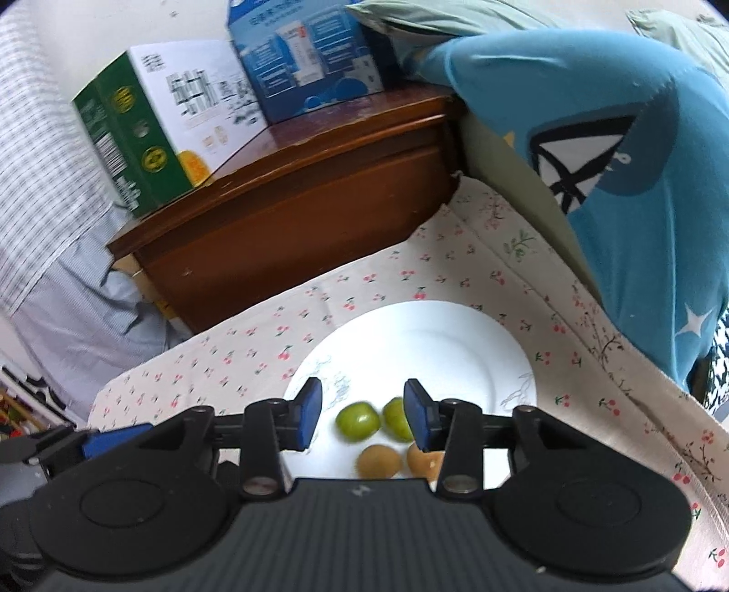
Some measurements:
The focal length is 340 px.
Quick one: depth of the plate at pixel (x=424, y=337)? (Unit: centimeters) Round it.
Around 30 centimeters
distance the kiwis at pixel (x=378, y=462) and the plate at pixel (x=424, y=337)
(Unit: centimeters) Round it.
Around 13 centimeters
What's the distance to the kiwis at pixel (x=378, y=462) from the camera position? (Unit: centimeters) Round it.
Around 21 centimeters
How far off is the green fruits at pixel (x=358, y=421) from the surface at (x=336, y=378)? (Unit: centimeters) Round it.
Around 7 centimeters
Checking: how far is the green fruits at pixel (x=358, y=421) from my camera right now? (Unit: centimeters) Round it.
Around 23 centimeters
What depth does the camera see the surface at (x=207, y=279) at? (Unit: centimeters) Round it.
Around 44 centimeters
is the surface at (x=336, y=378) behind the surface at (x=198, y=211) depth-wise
No
